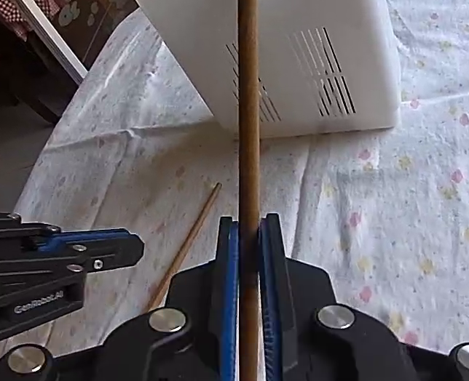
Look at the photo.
Q: the depth at the white utensil caddy at pixel (317, 8)?
(A) 18 inches
(B) 2 inches
(C) 9 inches
(D) 4 inches
A: C
Q: how far apart the point at (34, 195) and the white utensil caddy at pixel (317, 8)
(A) 7 inches
(B) 13 inches
A: B
Q: Depth estimate for the point at (299, 127), please.
(A) 12 inches
(B) 27 inches
(C) 8 inches
(D) 18 inches
A: A
Q: Can you tell how far the point at (432, 347) is from the camera?
(A) 8 inches
(B) 5 inches
(C) 3 inches
A: A
Q: Depth reading at the point at (409, 327)?
(A) 8 inches
(B) 26 inches
(C) 15 inches
A: A
Q: How far away from the viewer does the point at (34, 195) sit?
(A) 17 inches
(B) 52 inches
(C) 9 inches
(D) 29 inches
A: A
Q: Is the camera more than 6 inches away from the point at (324, 3)?
(A) Yes
(B) No
A: A
Q: Judge whether the point at (187, 167) lies more than 10 inches away from the camera.
(A) No
(B) Yes
A: B
